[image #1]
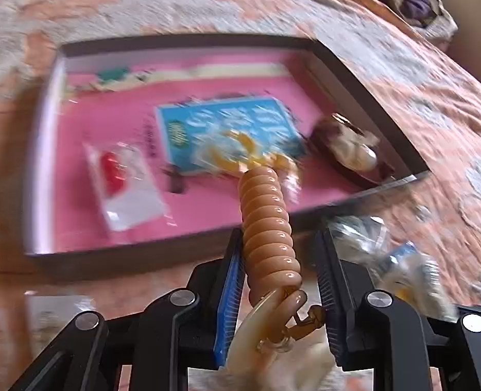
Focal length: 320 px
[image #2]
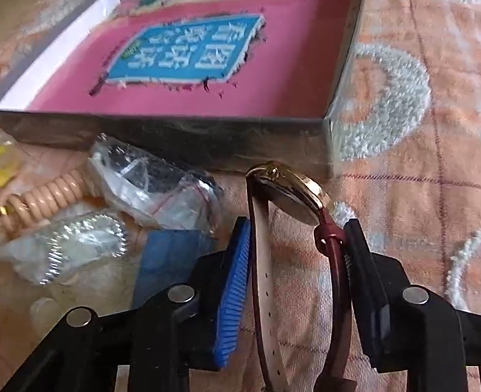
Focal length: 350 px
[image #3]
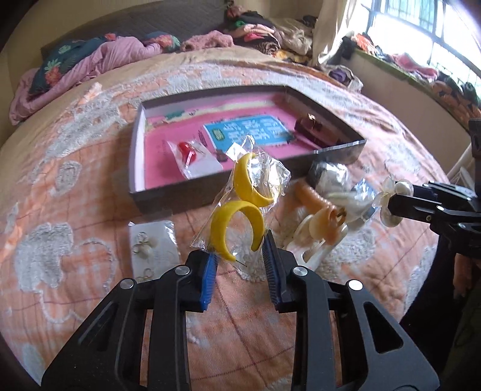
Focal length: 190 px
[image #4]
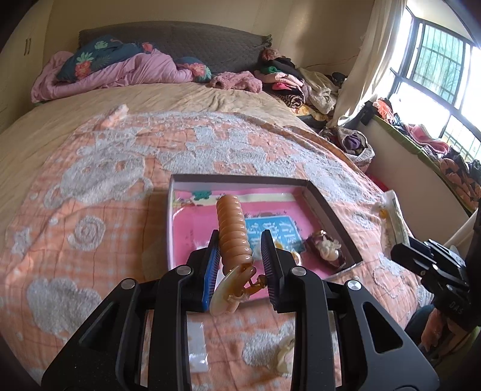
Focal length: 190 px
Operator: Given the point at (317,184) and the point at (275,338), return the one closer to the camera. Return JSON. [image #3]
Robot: {"answer": "point at (275,338)"}
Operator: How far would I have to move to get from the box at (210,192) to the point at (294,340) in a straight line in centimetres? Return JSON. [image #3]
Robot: {"answer_cm": 14.6}
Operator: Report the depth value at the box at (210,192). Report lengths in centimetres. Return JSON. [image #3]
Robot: {"answer_cm": 16.4}
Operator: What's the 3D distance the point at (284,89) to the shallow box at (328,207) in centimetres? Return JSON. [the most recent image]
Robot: {"answer_cm": 144.3}
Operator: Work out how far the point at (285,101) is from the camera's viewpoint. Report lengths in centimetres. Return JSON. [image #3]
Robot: {"answer_cm": 35.4}
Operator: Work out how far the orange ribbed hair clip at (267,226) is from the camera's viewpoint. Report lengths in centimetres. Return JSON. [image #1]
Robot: {"answer_cm": 10.9}
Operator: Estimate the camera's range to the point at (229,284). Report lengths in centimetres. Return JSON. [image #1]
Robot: {"answer_cm": 9.0}
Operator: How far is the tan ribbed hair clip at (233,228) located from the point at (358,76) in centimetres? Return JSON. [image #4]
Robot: {"answer_cm": 197.4}
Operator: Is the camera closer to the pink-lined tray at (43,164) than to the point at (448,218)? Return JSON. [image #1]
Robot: {"answer": true}
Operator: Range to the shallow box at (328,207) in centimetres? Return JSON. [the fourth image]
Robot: {"answer_cm": 35.0}
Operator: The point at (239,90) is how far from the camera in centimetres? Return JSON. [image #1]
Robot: {"answer_cm": 31.0}
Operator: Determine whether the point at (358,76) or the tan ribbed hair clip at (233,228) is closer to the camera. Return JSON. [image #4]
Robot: {"answer": "tan ribbed hair clip at (233,228)"}
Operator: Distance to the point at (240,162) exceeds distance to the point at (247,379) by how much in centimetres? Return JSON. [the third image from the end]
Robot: {"answer_cm": 4.0}
